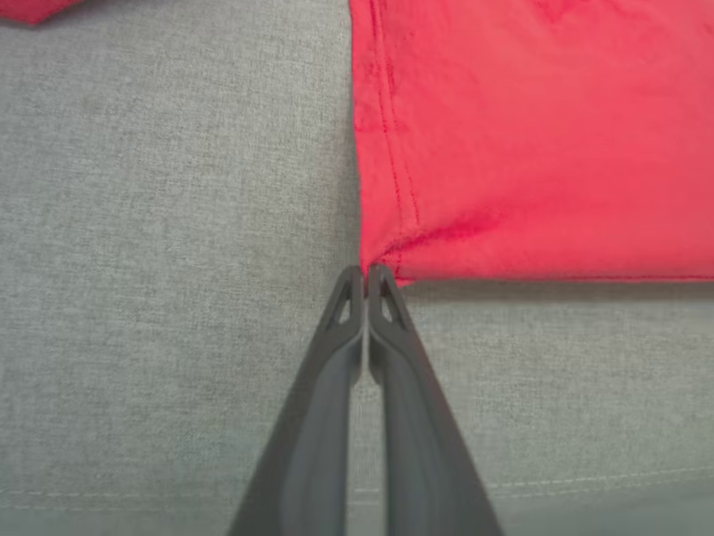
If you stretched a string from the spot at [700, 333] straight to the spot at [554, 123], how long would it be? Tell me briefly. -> Roughly 13.3 cm.
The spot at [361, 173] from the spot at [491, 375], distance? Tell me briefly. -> roughly 10.4 cm
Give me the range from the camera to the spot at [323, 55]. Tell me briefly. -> About 17.8 cm from the camera.
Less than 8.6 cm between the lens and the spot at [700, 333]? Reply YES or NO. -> NO
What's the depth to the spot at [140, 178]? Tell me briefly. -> Looks like 14.5 cm.
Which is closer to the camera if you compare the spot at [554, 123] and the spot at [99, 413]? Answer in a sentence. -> The closer one is the spot at [99, 413].
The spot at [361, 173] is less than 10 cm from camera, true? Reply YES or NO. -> NO
